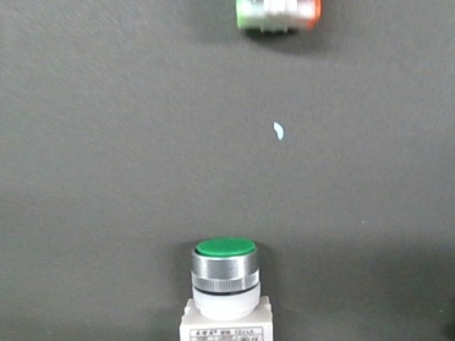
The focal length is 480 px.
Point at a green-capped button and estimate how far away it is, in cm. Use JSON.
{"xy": [215, 247], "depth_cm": 19.5}
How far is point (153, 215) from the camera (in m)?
0.205
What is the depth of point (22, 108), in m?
0.194
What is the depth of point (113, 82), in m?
0.194
